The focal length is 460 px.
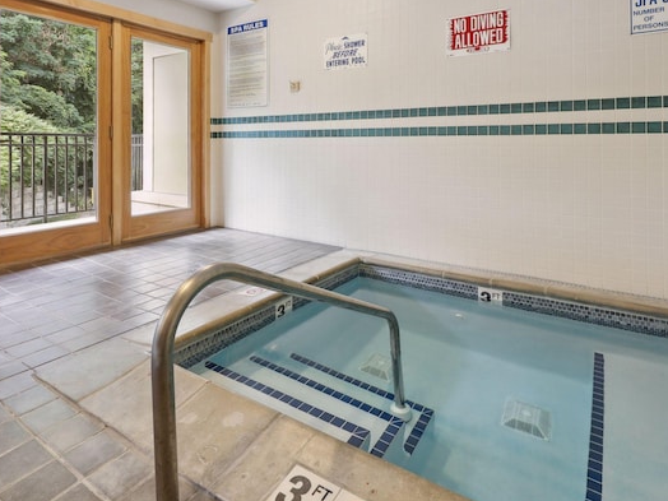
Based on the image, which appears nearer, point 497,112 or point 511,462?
point 511,462

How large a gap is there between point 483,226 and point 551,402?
5.20ft

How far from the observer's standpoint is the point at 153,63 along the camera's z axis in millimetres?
4950

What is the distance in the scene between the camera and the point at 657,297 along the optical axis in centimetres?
287

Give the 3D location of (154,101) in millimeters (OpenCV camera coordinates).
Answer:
(-2035, -1695, 5176)

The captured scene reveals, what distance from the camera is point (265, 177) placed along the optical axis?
4.56 meters

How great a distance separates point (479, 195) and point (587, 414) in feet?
5.94

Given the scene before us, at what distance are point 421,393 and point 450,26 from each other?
267cm

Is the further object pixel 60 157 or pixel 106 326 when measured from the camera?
pixel 60 157

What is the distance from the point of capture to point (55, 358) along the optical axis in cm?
192

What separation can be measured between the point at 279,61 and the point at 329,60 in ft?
1.93

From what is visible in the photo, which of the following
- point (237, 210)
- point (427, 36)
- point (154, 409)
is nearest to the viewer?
point (154, 409)

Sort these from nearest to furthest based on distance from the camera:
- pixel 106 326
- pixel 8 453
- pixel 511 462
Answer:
pixel 8 453 → pixel 511 462 → pixel 106 326

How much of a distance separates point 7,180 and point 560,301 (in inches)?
160

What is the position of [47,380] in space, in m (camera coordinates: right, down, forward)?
(-1.09, 0.50, 1.75)

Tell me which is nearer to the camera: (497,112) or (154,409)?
(154,409)

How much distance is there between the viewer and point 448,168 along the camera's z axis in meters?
3.52

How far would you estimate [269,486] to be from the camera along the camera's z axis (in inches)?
49.6

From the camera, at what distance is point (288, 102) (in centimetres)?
431

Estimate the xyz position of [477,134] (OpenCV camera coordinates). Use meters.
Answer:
(1.04, -0.85, 3.36)

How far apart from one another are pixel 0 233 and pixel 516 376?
11.6 ft

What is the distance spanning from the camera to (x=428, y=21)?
11.4ft

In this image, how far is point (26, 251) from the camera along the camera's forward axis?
3431mm
